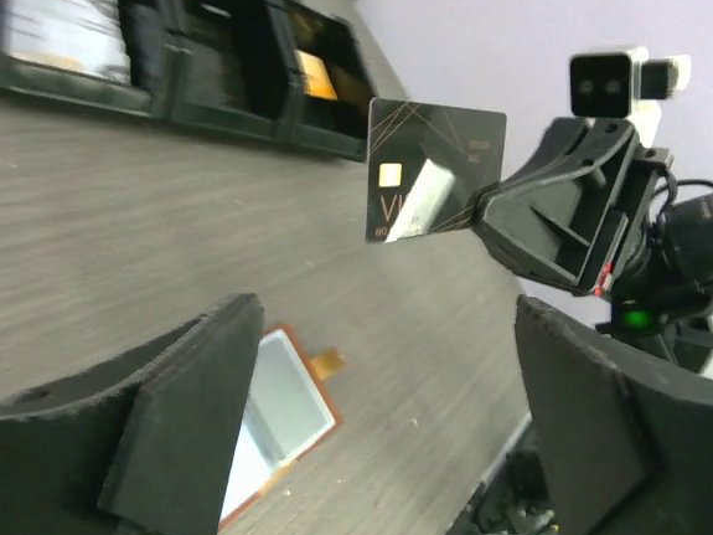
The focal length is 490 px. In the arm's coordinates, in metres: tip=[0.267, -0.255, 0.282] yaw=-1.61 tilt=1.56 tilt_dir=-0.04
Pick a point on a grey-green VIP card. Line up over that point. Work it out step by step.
Grey-green VIP card: pixel (437, 157)
Spot straight below the gripper: (119, 477)
Gap right in the image ~ 0.021 m
Gap up in the image ~ 0.079 m
Image right, in the arm's axes = (cos(yaw), sin(yaw)) = (cos(-1.61), sin(-1.61)) = (-0.039, -0.999)
Image up, in the arm's axes = (-sin(yaw), cos(yaw)) = (0.999, -0.039)
Move = gap right * image right + gap up * image up = 0.021 * (-0.039, -0.999) + 0.079 * (0.999, -0.039) = (0.078, -0.024) m
Goal = tip + move = (0.267, -0.255) + (0.078, -0.024) = (0.345, -0.279) m
Distance to move = sqrt(0.078**2 + (-0.024)**2) = 0.082 m
Lined up before moving (within 0.02 m)? 0.082 >= 0.02, so no
